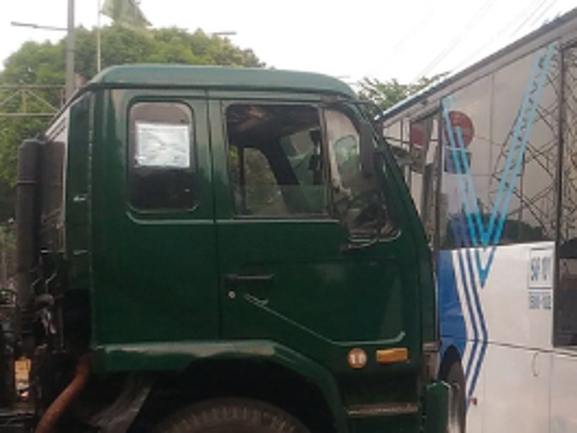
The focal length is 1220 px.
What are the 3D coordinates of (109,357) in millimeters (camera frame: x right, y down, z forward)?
(-918, 733, 6341)

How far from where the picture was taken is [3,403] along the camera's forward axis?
7.29 metres

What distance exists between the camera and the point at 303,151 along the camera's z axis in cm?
673

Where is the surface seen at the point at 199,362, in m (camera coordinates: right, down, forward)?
(-0.47, 0.77, 6.43)

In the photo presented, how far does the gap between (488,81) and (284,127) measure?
3879mm

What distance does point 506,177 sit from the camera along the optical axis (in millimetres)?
9567

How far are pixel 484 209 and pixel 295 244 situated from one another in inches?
154

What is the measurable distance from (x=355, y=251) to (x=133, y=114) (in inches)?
55.0

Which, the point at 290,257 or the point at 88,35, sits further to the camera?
the point at 88,35

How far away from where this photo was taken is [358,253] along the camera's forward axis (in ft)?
22.0

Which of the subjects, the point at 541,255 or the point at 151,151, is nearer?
the point at 151,151

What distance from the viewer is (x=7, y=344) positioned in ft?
24.1

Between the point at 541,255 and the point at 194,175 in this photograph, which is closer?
the point at 194,175

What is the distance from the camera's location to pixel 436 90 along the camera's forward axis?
462 inches

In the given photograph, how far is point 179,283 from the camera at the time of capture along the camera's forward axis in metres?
6.47

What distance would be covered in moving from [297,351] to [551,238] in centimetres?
266

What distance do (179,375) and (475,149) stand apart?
4652 millimetres

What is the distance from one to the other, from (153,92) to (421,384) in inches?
86.1

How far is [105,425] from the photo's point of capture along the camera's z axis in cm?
634

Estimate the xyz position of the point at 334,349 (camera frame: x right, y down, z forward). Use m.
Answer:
(0.25, 0.73, 6.64)

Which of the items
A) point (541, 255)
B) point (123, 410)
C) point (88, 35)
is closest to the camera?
point (123, 410)

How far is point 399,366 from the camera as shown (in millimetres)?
6731

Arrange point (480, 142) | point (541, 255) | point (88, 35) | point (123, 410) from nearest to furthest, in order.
point (123, 410), point (541, 255), point (480, 142), point (88, 35)
